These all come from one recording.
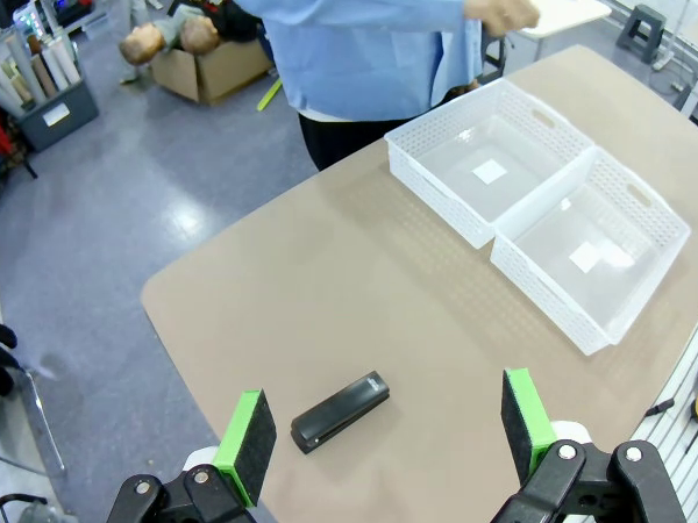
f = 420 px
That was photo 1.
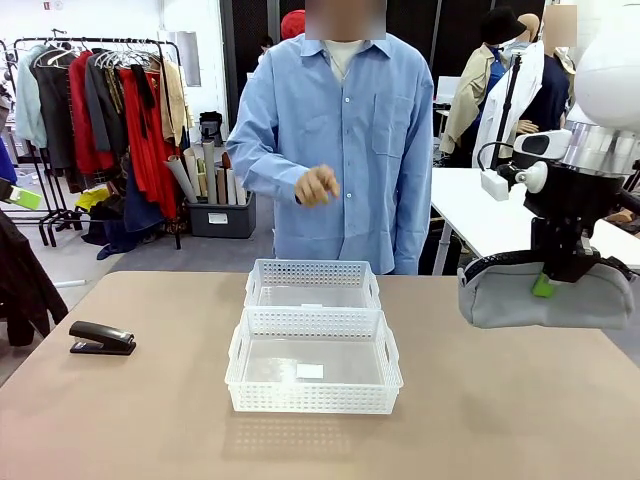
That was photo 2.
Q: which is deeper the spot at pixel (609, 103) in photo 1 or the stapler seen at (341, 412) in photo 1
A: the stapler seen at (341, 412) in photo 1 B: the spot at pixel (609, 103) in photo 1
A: B
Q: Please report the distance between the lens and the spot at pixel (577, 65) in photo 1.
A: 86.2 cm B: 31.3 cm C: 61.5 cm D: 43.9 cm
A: A
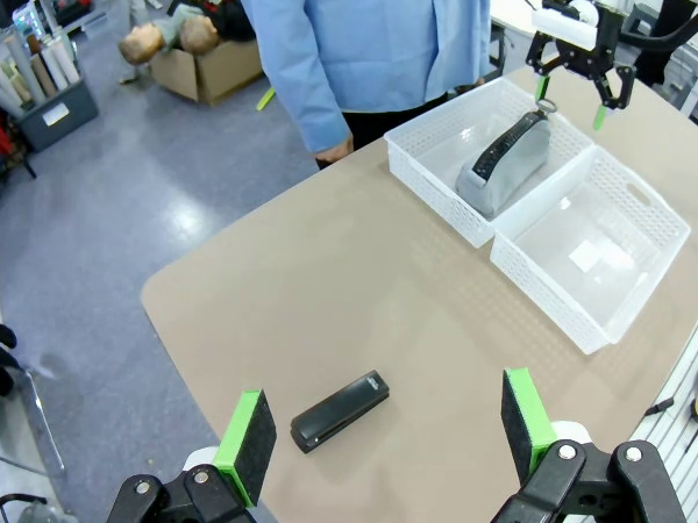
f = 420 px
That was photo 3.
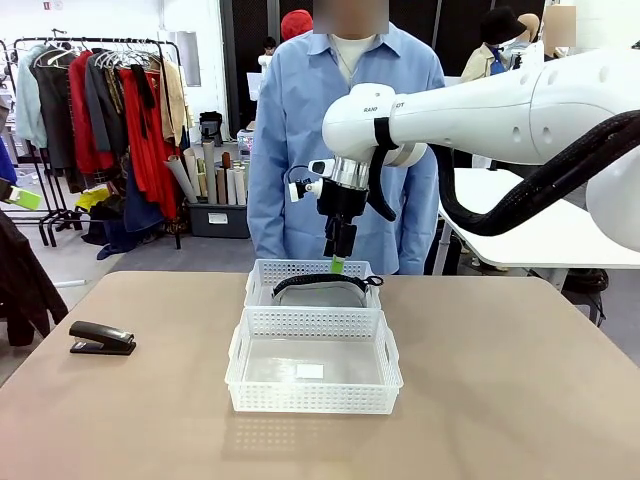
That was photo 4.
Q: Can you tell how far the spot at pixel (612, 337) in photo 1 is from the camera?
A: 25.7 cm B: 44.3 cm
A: B
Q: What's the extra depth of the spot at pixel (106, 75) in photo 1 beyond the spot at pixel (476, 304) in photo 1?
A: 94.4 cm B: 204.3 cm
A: B
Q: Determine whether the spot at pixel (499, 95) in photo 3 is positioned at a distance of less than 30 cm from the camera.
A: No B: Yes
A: A
